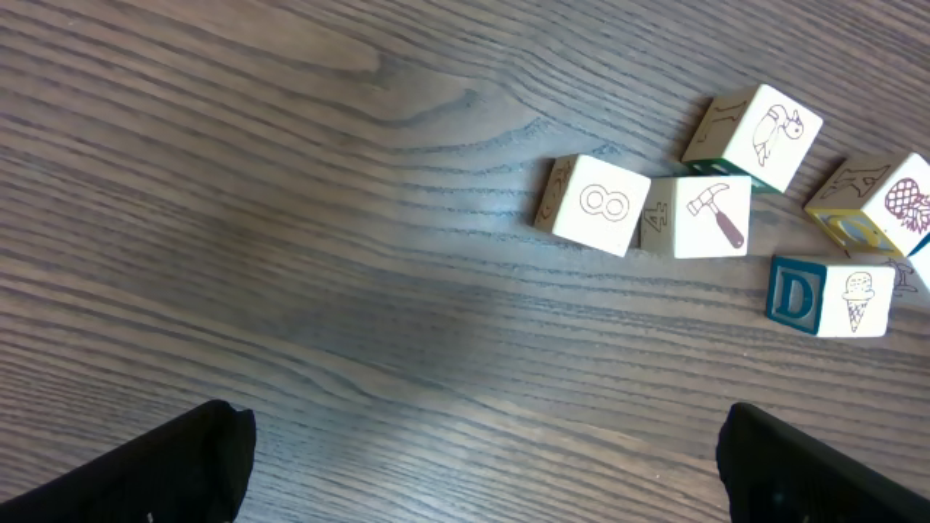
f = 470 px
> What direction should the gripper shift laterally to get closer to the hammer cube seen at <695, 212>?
right
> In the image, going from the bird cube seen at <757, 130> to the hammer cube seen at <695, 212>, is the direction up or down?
down
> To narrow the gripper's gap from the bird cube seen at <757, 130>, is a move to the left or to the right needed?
right
